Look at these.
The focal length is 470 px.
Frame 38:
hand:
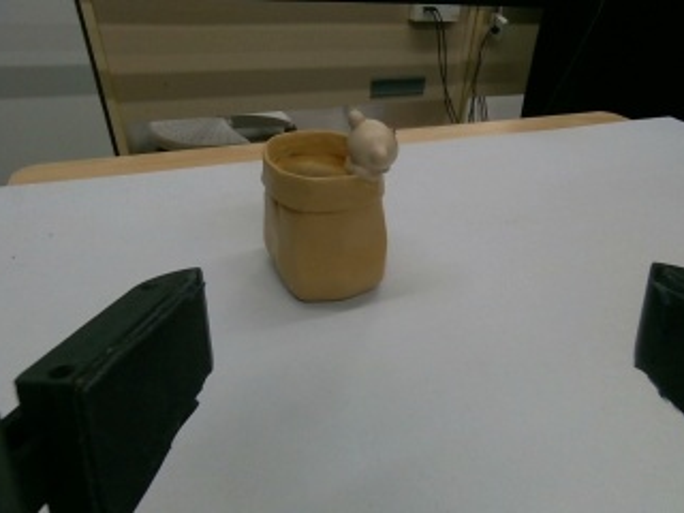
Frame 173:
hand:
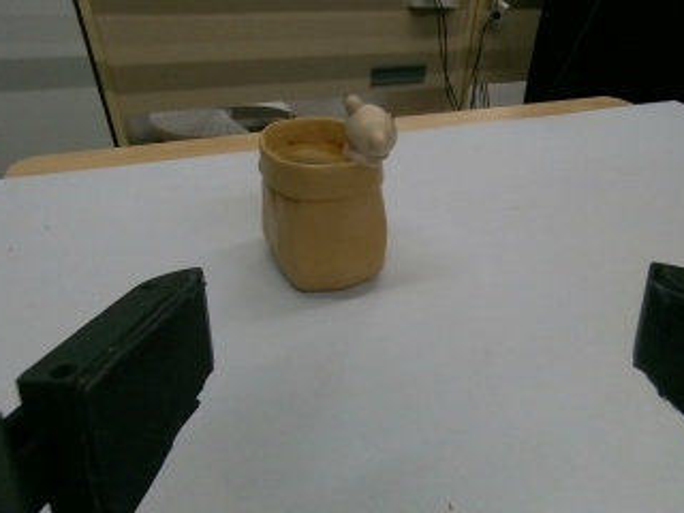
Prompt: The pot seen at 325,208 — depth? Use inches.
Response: 9.7 inches.

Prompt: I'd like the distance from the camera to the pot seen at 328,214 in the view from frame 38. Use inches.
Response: 9.8 inches.

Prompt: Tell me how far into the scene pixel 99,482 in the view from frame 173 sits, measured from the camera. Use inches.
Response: 2.5 inches.

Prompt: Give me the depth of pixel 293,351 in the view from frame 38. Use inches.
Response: 9.7 inches.

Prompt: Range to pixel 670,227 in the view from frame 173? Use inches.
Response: 13.4 inches.

